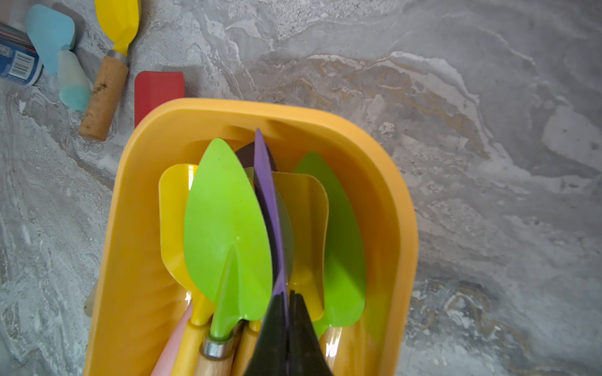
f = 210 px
Does the yellow shovel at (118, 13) sit sideways between the purple blade at (264, 180) and the image's right edge? -> no
Is the yellow shovel neither right of the centre nor in the exact middle of the photo? -> yes
By the rule that equal-sized things look smaller with distance, which of two equal-sized objects at these positions would seem smallest, the yellow shovel or the green blade at (226, 246)? -> the yellow shovel
If both were the same real size, which would look bigger in the photo: the purple blade at (264, 180) or the yellow shovel? -> the purple blade
